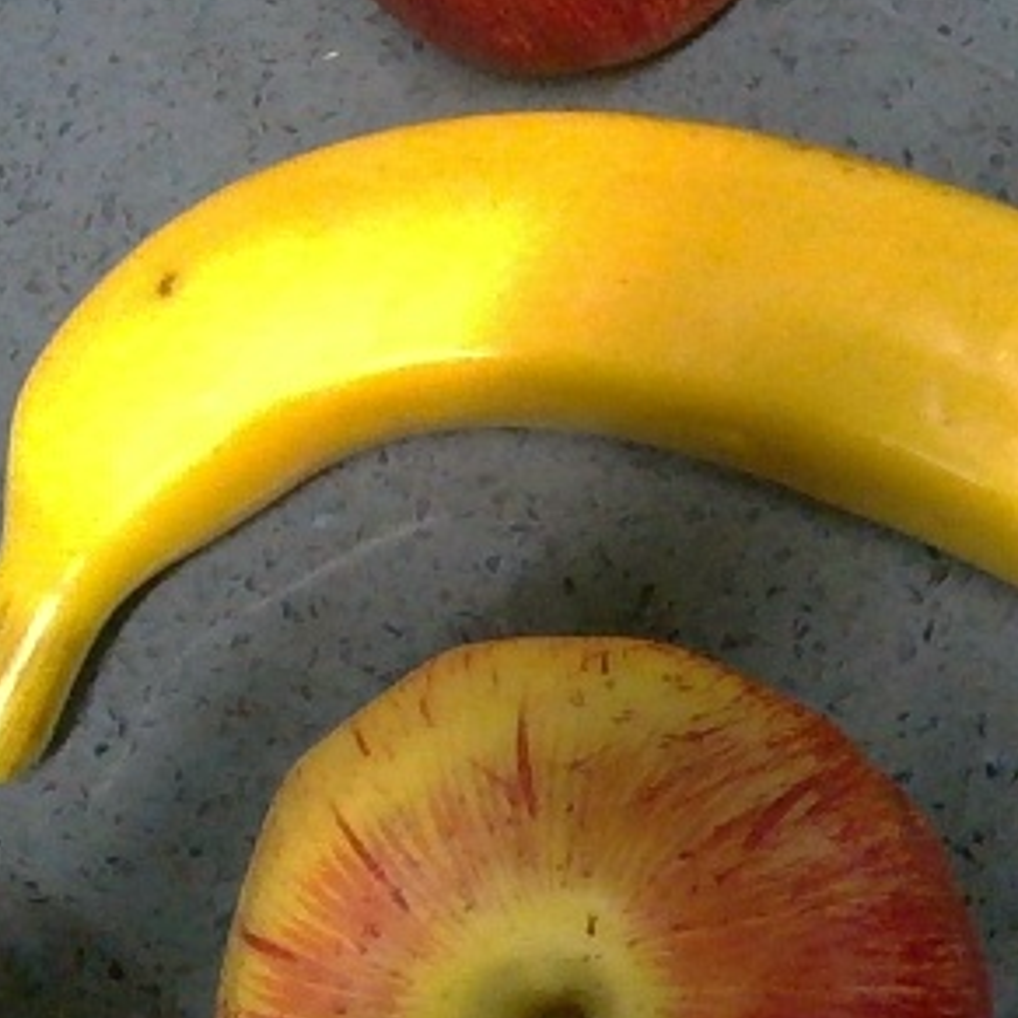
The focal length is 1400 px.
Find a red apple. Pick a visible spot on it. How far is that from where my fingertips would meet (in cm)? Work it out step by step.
Where the fingertips would meet: at (527, 749), depth: about 10.2 cm
Red apple: at (596, 995), depth: about 10.4 cm
Ahead = object depth - fingertip depth = 10.4 - 10.2 = 0.2 cm
Right of the fingertips: about 0.5 cm
Down from the fingertips: about 1.9 cm
Distance = sqrt(ahead^2 + right^2 + down^2) = sqrt(0.2^2 + 0.5^2 + 1.9^2) = 2.0 cm
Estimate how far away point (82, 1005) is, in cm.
18.6
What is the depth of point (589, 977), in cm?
10.5
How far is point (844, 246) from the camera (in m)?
0.16
